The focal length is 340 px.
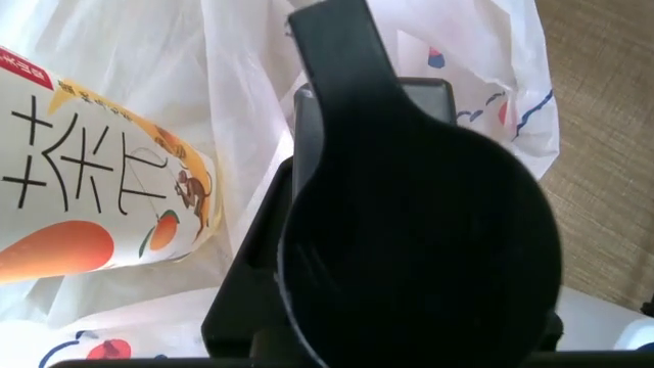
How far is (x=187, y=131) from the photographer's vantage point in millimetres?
187

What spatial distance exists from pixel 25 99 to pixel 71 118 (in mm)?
12

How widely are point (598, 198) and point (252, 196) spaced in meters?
0.18

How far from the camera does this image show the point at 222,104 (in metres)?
0.18

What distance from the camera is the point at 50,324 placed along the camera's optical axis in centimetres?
18.0

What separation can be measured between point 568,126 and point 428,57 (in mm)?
92

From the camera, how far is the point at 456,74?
14.1 cm

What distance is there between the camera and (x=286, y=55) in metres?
0.19

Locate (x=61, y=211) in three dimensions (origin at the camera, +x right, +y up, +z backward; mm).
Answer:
(-69, -8, -88)

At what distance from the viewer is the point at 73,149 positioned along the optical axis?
0.09 m

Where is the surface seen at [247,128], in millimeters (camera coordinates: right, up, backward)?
(-42, 28, -180)

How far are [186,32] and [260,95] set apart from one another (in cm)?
6.7

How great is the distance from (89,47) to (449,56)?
182mm

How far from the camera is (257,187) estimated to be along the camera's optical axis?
18.0cm

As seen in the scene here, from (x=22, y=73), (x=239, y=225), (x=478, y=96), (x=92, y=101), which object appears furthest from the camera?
(x=239, y=225)

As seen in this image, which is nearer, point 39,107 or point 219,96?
point 39,107

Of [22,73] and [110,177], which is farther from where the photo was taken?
[110,177]

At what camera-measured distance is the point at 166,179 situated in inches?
5.14

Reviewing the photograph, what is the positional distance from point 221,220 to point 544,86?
0.15m

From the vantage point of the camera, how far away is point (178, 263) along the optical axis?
0.580 feet

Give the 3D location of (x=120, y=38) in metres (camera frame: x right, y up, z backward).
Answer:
(-0.115, 0.079, -0.187)

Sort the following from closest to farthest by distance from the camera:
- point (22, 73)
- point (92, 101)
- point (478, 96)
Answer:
point (22, 73), point (92, 101), point (478, 96)
